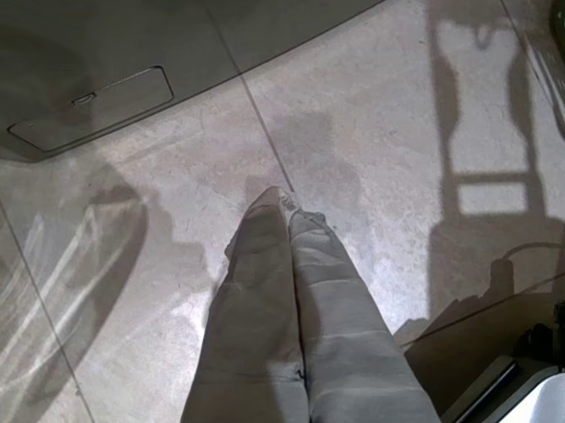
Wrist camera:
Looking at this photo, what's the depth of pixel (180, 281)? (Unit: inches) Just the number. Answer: 26.6
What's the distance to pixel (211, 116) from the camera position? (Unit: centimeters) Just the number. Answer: 70.0
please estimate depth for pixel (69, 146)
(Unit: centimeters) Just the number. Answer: 65.8
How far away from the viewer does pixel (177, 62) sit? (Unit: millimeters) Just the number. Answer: 569
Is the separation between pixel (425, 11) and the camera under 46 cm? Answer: no
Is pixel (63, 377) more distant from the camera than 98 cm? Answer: no
